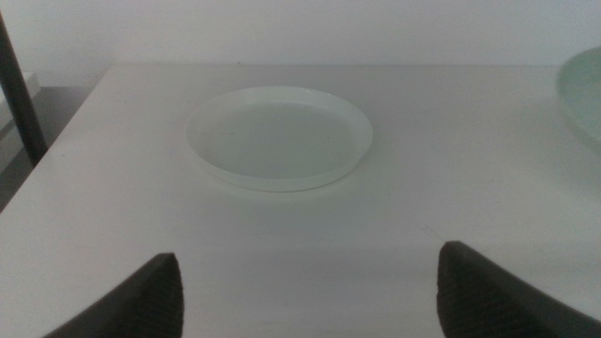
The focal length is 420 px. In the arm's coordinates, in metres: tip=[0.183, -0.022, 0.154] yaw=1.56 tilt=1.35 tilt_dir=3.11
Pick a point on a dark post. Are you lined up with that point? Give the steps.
Dark post: pixel (19, 94)
Where the gripper would land if lowered straight down: below the image
Error right in the image ≈ -0.243 m
Error up in the image ≈ 0.265 m
Image right, in the arm's axes = (cos(yaw), sin(yaw)) = (cos(1.56), sin(1.56)) = (0.011, 1.000)
Image up, in the arm's axes = (-sin(yaw), cos(yaw)) = (-1.000, 0.011)
Move = error right · image right + error up · image up = -0.243 · (0.011, 1.000) + 0.265 · (-1.000, 0.011) = (-0.268, -0.240) m
New position = tip + move = (0.183, -0.022) + (-0.268, -0.240) = (-0.085, -0.262) m
Distance to move = √((-0.268)² + (-0.240)²) = 0.360 m
Lined up (within 0.02 m)? 0.360 ≥ 0.02, so no
